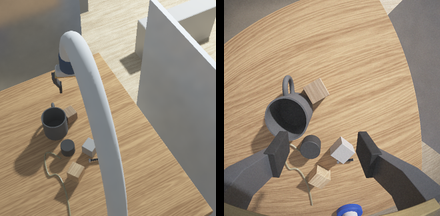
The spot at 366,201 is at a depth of 36.6 centimetres.
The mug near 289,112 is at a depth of 29.1 centimetres.
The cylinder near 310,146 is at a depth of 27.4 centimetres.
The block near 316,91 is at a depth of 25.1 centimetres.
